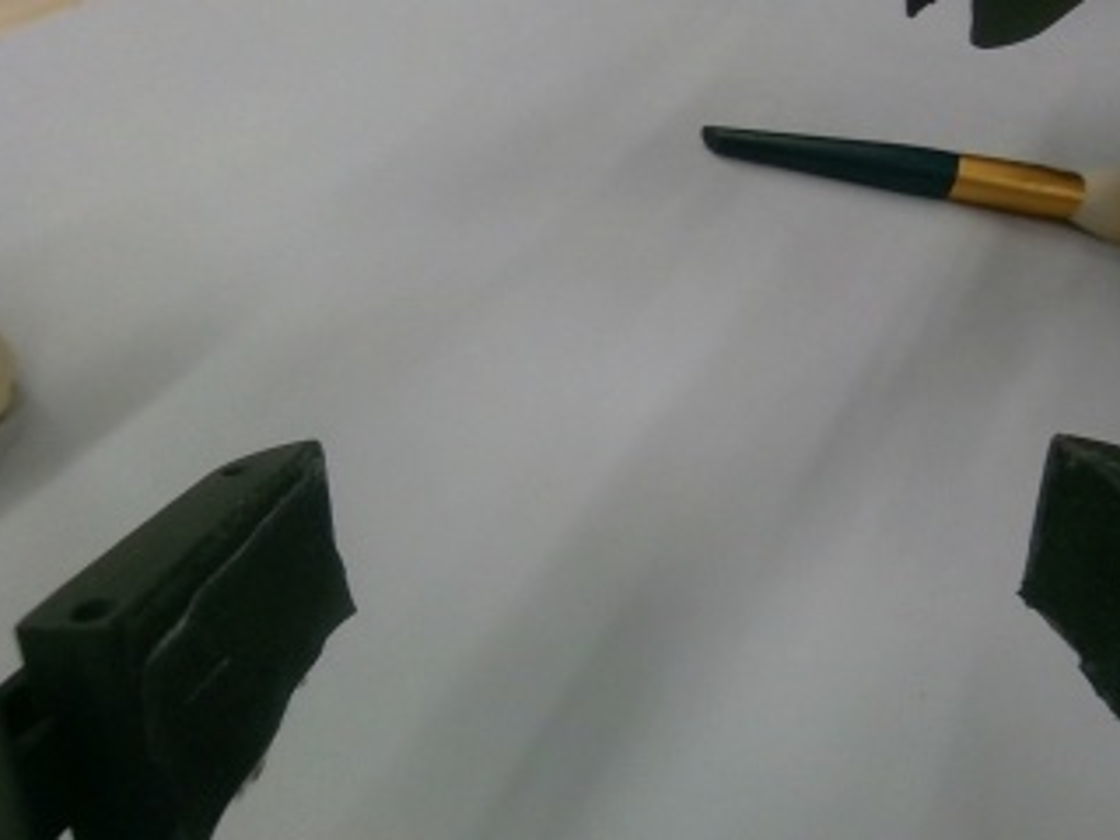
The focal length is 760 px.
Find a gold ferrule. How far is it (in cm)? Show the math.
Pixel: (1006, 183)
Opposite edges: (957, 175), (1081, 199)
Size in pixels = √((1081 - 957)² + (199 - 175)²) = 126 px
Physical size ≈ 4.7 cm
Distance = focal length × physical size / size in pixels = 760 × 4.7 / 126 = 28.3 cm
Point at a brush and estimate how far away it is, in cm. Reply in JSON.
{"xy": [1107, 201], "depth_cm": 28.1}
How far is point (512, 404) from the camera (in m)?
0.226
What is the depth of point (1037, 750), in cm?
17.7
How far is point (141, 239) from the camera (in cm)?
25.8
